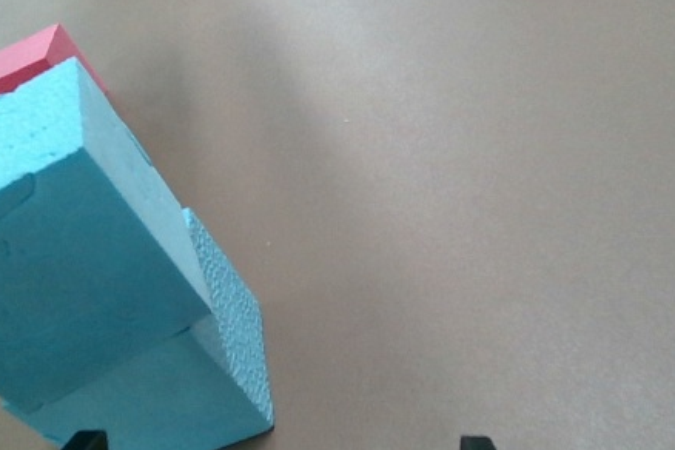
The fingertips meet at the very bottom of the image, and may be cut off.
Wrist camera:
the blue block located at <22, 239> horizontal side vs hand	Left.
